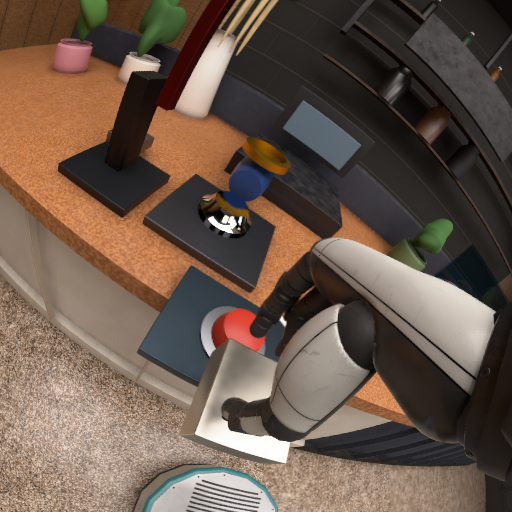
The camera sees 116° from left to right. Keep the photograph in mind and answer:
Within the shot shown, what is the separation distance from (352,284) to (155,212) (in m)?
0.488

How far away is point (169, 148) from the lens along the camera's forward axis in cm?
74.6

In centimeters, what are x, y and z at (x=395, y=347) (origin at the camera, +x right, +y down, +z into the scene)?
(4.8, 3.1, 7.4)

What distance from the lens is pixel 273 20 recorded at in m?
1.356

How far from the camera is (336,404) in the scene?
9.7 centimetres

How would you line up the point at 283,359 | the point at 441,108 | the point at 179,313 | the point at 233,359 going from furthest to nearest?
the point at 441,108, the point at 179,313, the point at 233,359, the point at 283,359

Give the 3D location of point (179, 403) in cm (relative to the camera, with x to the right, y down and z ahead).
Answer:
(-38.1, 73.4, 107.7)

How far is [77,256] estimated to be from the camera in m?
0.610

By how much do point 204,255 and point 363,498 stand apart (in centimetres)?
209.3

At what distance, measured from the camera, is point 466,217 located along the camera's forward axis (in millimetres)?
1880

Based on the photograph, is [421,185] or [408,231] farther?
[421,185]

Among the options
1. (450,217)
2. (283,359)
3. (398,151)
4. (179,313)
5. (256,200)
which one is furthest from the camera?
(450,217)

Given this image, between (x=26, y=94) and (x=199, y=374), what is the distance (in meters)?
1.081

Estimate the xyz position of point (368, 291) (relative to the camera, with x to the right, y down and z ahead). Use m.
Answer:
(0.047, 0.015, 0.098)

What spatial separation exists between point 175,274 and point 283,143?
0.967m

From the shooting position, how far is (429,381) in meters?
0.059

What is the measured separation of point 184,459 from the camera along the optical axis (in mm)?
933

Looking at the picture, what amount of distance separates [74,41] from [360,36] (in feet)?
6.177

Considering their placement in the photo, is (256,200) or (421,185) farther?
(421,185)

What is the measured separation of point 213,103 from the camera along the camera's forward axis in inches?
43.98

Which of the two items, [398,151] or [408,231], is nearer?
[408,231]

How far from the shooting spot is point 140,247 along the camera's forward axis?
0.465m

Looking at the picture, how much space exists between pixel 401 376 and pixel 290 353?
0.051 meters
